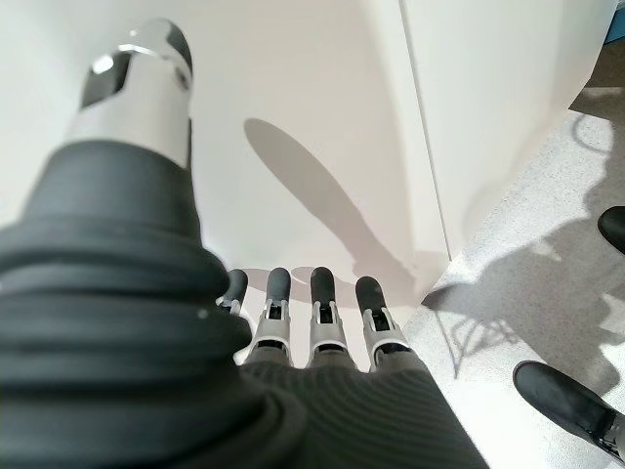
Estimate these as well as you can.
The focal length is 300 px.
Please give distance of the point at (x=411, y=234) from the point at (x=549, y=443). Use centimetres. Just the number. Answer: 41.0
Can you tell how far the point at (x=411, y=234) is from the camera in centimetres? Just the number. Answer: 35.7
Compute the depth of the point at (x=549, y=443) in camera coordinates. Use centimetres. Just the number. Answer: 46.0
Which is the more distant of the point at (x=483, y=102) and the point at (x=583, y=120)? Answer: point at (x=583, y=120)
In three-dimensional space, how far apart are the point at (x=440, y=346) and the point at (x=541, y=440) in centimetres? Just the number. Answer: 17.3
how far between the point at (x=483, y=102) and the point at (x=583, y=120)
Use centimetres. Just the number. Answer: 47.3
